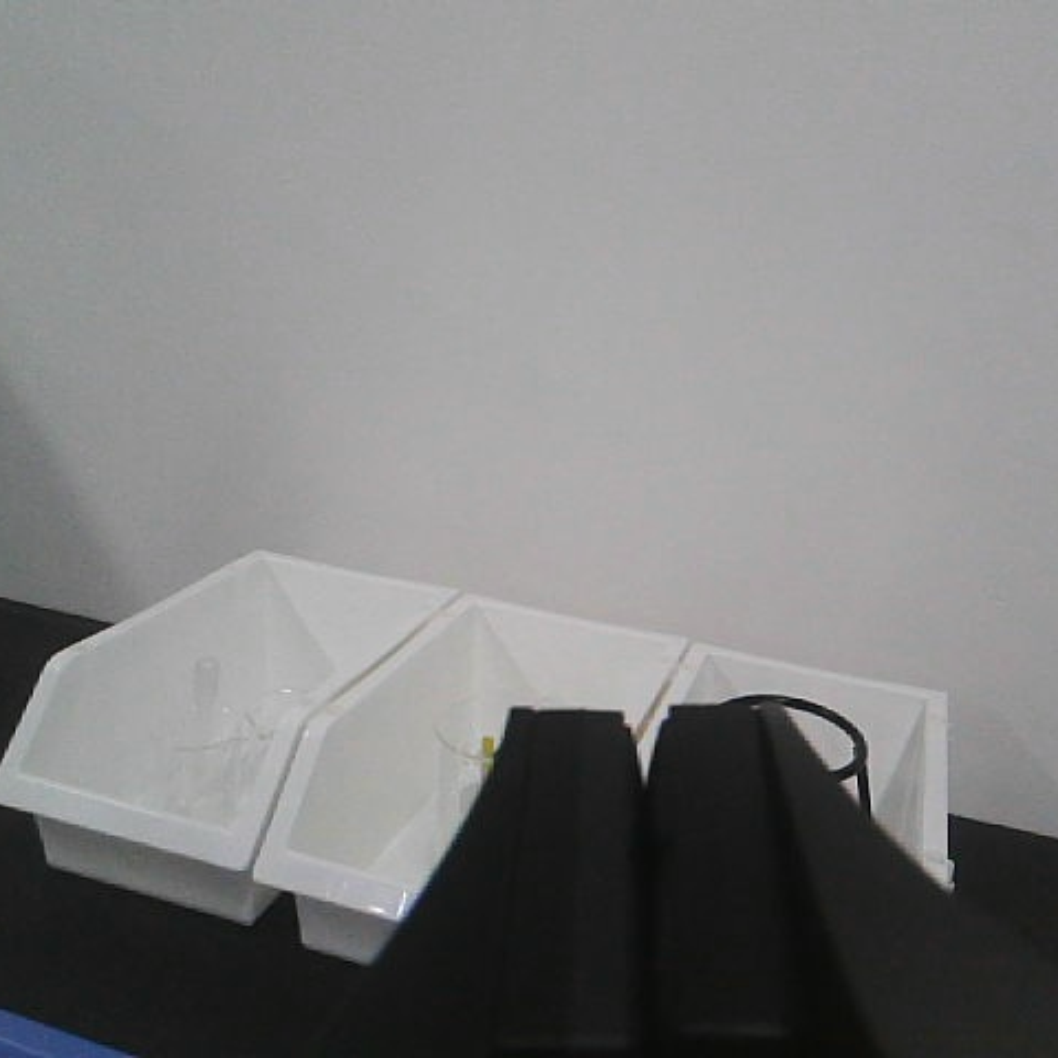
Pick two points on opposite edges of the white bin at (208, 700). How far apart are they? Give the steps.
Real size ≈ 24.3 cm
Endpoints: (100, 879), (294, 558)
Size in pixels = √((294 − 100)² + (879 − 558)²) = 375 px
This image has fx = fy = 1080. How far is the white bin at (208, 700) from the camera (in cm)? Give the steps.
Depth = focal length × real size ÷ size in pixels = 1080 × 24.3 ÷ 375 = 70.0 cm
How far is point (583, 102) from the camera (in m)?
0.676
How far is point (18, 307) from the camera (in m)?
0.846
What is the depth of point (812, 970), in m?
0.075
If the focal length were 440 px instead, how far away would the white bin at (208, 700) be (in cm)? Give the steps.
Depth = focal length × real size ÷ size in pixels = 440 × 24.3 ÷ 375 = 28.5 cm
